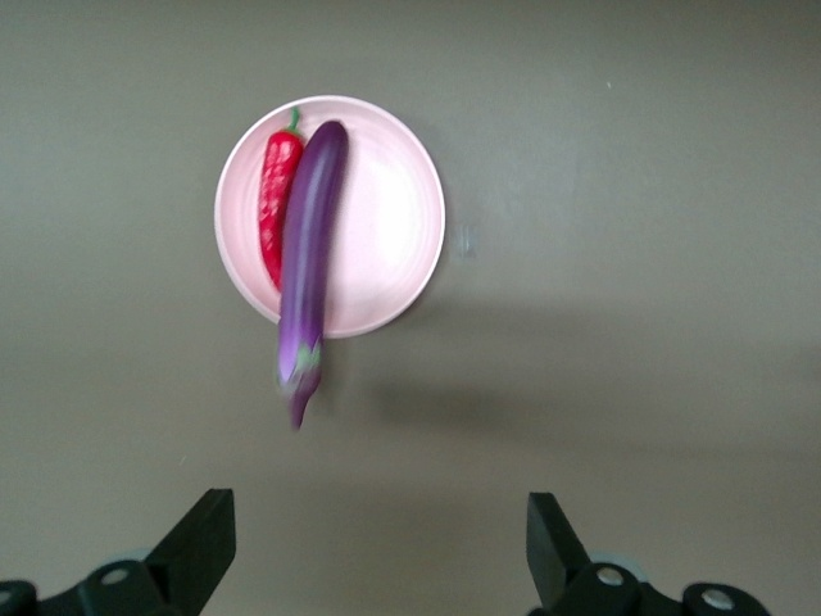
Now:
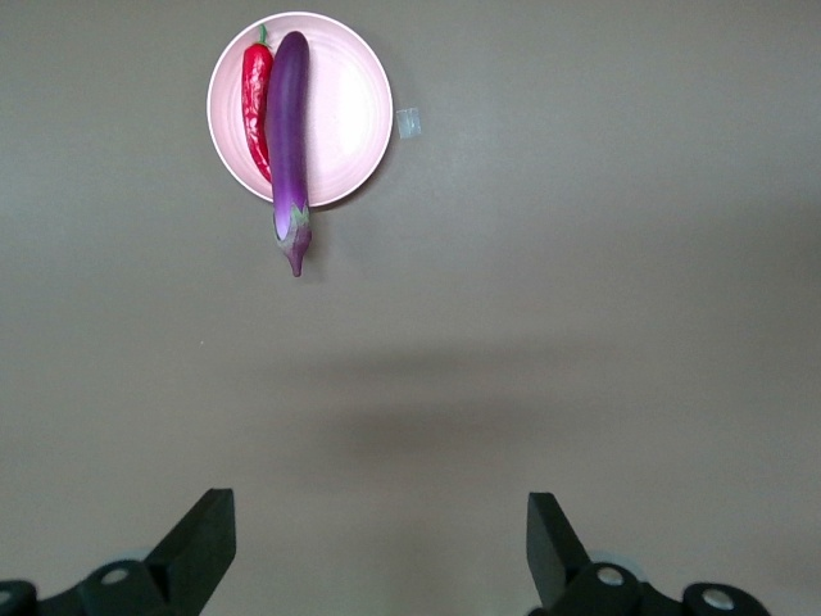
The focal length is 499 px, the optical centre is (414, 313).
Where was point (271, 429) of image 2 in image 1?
[252, 575]
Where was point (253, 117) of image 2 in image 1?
[269, 219]
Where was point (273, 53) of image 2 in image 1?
[305, 142]
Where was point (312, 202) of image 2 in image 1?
[329, 334]
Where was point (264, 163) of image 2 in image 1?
[277, 276]
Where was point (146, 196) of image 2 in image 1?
[138, 289]
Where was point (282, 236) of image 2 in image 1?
[283, 381]
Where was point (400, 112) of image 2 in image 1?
[454, 228]
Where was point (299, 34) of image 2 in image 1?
[339, 123]
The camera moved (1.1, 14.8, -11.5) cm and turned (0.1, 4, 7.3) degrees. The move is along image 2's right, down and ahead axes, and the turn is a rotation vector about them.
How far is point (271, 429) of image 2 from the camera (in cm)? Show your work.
In image 1: (252, 575)
Lens distortion: small
Without the rotation = (252, 575) rotated by (-0.1, -4, -7.3) degrees = (248, 603)
Parallax in y = 603 - 429 = 174 px
Pixels from centre = 603 - 313 = 290 px
Depth = (focal length * move down - pixels from centre * move ahead) / parallax = (499 * 14.8 - 290 * (-11.5)) / 174 = (7385.2 - (-3335)) / 174 = 10720.2 / 174 = 61.6 cm
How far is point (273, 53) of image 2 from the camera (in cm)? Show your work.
In image 1: (305, 142)
Lens distortion: small
Without the rotation = (305, 142) rotated by (-0.1, -4, -7.3) degrees = (247, 157)
Parallax in y = 157 - 53 = 104 px
Pixels from centre = 157 - 313 = -156 px
Depth = (focal length * move down - pixels from centre * move ahead) / parallax = (499 * 14.8 - (-156) * (-11.5)) / 104 = (7385.2 - 1794) / 104 = 5591.2 / 104 = 53.8 cm
